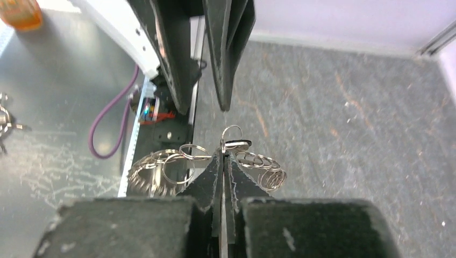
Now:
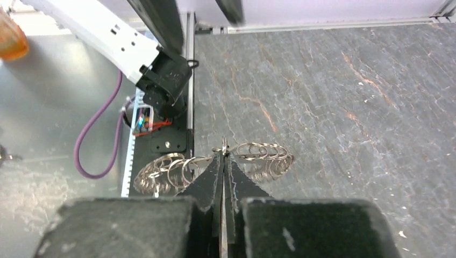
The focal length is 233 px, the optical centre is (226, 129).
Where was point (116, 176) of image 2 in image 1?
[120, 157]
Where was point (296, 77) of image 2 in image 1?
[292, 89]
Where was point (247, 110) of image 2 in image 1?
[243, 114]
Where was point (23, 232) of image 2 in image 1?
[30, 198]
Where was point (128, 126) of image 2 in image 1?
[134, 113]
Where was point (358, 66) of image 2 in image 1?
[347, 88]
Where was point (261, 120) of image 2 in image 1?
[255, 124]
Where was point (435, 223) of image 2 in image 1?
hidden
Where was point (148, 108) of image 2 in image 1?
[154, 99]
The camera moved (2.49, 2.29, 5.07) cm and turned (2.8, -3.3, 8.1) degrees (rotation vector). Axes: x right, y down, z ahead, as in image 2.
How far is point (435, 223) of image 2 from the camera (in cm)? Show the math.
Match in image 1: hidden, so can't triangulate
Depth by eye ≈ 39.3 cm
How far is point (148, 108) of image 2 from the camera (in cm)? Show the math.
Match in image 1: (154, 99)
Lens distortion: small
With the camera's turn undone = (154, 99) rotated by (-2.8, 3.3, -8.1) degrees = (166, 120)
Shift in x = 166 - 148 = 18 px
Pixels from centre = 166 - 226 = -60 px
Depth = (focal length · move right - pixels from centre · move ahead) / shift = (233 · 2.49 - (-60) · 5.07) / 18 = (580.17 - (-304.2)) / 18 = 884.37 / 18 = 49.1 cm
